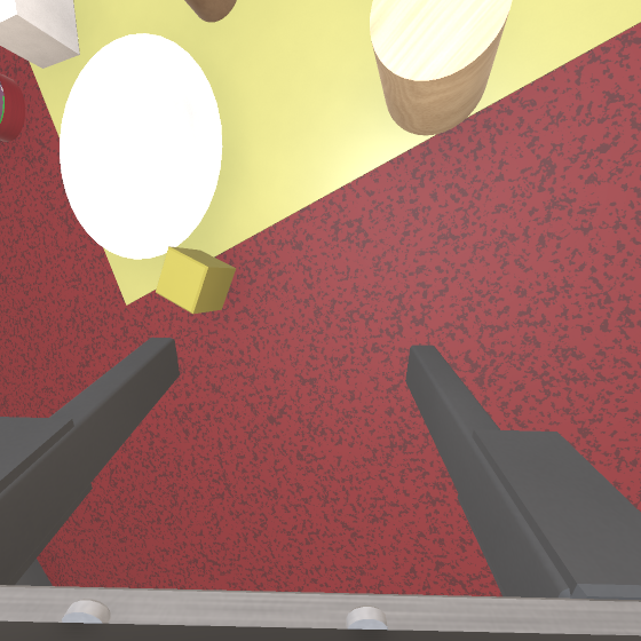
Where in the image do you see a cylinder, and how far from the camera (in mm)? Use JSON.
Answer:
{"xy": [435, 57], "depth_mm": 131}

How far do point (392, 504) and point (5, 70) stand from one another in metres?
0.492

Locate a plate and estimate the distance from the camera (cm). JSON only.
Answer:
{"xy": [141, 145], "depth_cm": 24.4}

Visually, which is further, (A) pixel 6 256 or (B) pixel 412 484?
(A) pixel 6 256

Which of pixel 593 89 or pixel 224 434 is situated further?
pixel 224 434

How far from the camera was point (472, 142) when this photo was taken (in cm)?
17.9

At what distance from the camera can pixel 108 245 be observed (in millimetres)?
247

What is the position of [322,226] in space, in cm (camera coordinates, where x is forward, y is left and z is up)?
(21.2, -0.1, 6.3)

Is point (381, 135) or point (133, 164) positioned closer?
point (381, 135)

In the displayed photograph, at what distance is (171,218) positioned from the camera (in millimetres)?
240

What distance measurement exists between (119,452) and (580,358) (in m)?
0.373

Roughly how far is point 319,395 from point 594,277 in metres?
0.176

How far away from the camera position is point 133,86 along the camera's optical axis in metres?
0.234

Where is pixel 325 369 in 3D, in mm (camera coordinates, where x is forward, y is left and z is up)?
(224, -4, -34)

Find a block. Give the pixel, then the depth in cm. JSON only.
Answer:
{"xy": [39, 30], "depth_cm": 23.0}

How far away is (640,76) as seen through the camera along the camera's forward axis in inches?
6.03

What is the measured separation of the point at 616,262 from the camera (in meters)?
0.165

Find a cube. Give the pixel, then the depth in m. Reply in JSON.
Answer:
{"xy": [195, 279], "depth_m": 0.208}

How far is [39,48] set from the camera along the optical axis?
0.247m

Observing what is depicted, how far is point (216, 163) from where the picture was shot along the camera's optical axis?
0.683 ft

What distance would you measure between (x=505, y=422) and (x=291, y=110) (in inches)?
9.43
